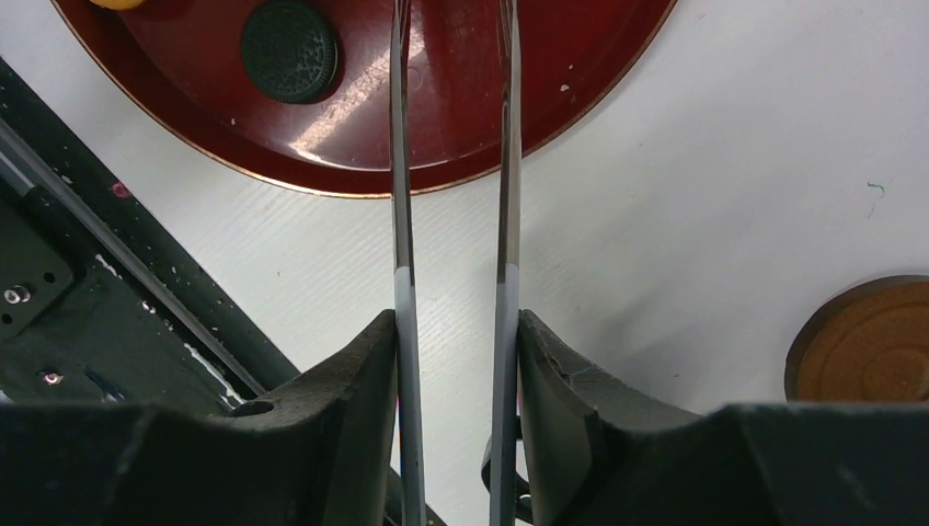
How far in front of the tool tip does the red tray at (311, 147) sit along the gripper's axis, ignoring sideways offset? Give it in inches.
4.6 inches

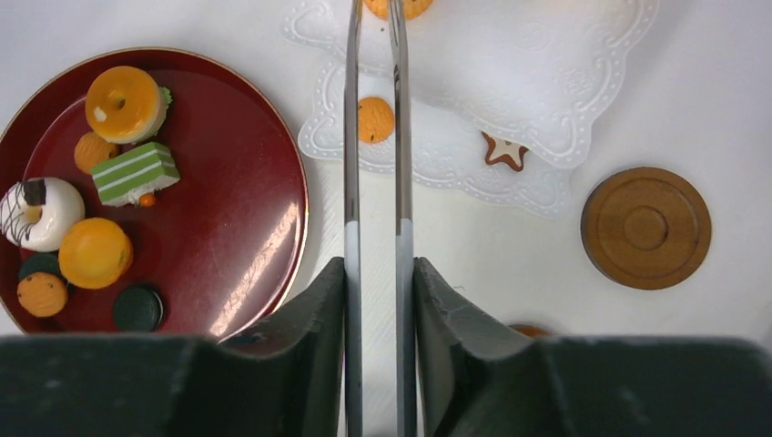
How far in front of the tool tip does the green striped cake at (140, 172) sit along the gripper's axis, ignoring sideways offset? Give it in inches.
6.6 inches

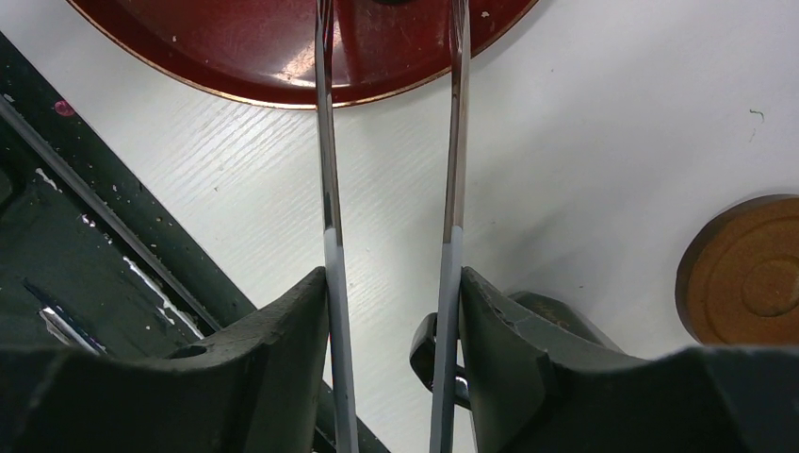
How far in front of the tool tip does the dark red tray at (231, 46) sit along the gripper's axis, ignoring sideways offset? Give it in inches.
5.2 inches

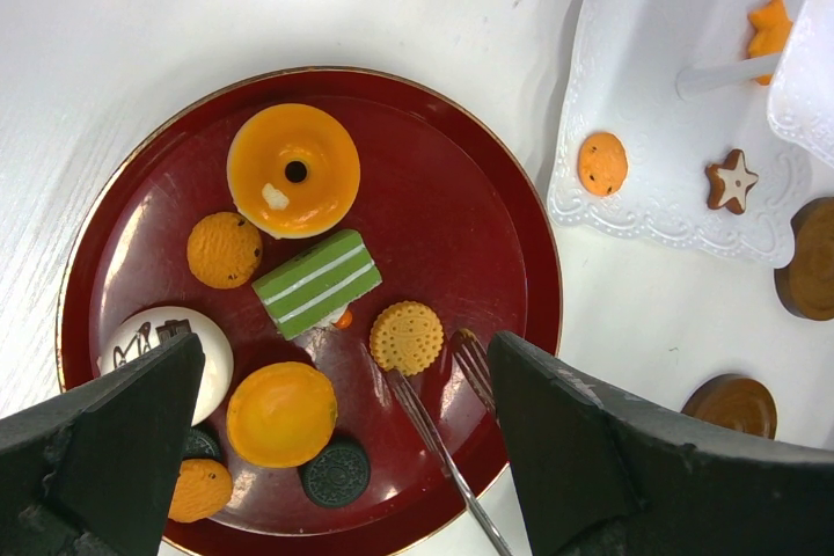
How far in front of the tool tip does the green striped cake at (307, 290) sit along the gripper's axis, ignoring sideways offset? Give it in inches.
3.5 inches

